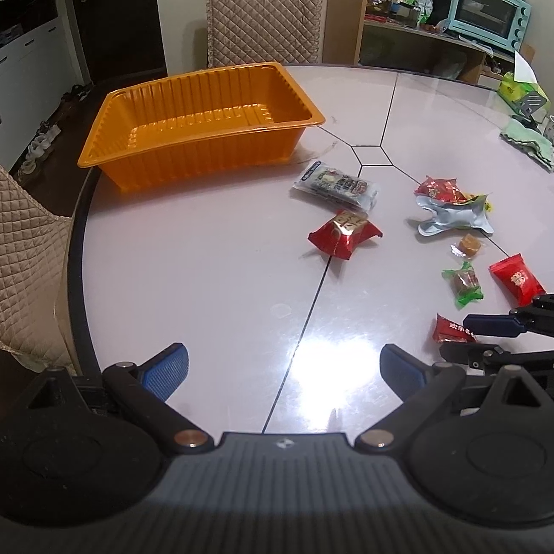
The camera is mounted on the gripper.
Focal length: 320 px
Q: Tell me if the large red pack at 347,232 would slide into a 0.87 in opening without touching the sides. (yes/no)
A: No.
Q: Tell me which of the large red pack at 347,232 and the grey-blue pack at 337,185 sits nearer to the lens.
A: The large red pack is closer.
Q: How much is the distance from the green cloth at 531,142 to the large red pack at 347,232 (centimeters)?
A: I get 50.0 cm.
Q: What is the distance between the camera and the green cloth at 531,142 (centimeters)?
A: About 43.6 cm from the camera.
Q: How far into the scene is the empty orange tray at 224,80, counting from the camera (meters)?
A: It's about 0.423 m away.
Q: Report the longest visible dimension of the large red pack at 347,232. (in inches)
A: Around 2.0 in long.
